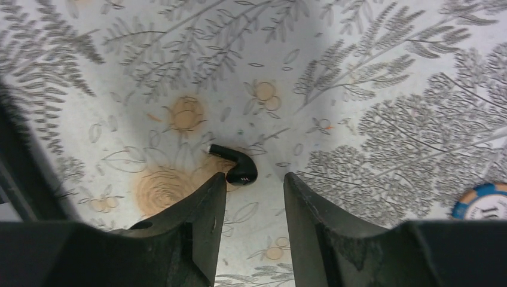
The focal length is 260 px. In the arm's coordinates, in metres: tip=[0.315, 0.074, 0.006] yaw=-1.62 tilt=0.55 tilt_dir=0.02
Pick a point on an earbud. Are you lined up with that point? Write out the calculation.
Earbud: at (241, 174)
Spot straight below the gripper: (254, 176)
Offset right in the picture ≈ -0.007 m
Offset up in the picture ≈ 0.001 m
Picture right, in the arm's axes = (cos(yaw), sin(yaw)) = (cos(-1.62), sin(-1.62)) = (-0.049, -0.999)
Picture up, in the arm's axes = (-sin(yaw), cos(yaw)) = (0.999, -0.049)
Move = offset right × picture right + offset up × picture up = -0.007 × (-0.049, -0.999) + 0.001 × (0.999, -0.049) = (0.001, 0.007) m
Goal = tip + move = (0.315, 0.074) + (0.001, 0.007) = (0.316, 0.081) m
Length of the move = √(0.001² + 0.007²) = 0.007 m
Lined up (within 0.02 m)? 0.007 < 0.02, so yes
